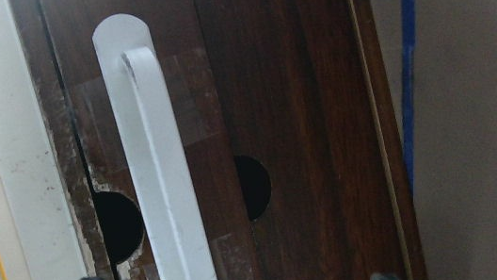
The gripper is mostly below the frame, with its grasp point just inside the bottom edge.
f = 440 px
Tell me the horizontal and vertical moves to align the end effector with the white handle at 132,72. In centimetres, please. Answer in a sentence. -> Slide 4.5 cm to the left and 7.3 cm up.
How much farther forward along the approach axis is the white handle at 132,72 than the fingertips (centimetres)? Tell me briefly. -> Close to 5.4 cm.
